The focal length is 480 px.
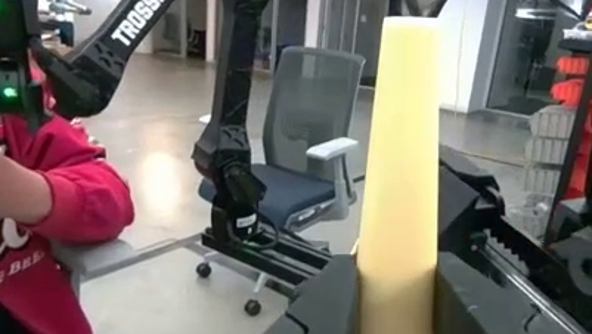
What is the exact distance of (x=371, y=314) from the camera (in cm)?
9.7

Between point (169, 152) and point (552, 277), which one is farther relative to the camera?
point (169, 152)

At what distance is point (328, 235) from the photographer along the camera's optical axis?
2634 millimetres

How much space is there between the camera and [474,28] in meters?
5.083

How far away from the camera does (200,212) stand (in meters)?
2.956

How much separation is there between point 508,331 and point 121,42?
0.553 m

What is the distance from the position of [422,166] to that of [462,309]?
3.4cm

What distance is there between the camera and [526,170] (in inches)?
93.81

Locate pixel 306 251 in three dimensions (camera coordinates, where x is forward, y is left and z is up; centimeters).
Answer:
(65.6, -1.6, -11.7)

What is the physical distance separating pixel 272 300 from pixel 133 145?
8.488 ft

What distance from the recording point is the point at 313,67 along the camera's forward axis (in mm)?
2127

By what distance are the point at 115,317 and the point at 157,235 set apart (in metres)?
0.728

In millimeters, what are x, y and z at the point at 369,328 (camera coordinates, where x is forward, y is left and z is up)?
(97, -16, -34)

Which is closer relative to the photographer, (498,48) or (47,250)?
(47,250)

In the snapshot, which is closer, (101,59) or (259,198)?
(101,59)

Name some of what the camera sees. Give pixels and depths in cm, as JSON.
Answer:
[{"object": "pale yellow utensil", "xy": [396, 219], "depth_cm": 9.7}]

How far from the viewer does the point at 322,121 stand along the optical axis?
2.134m

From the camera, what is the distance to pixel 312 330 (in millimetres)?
67
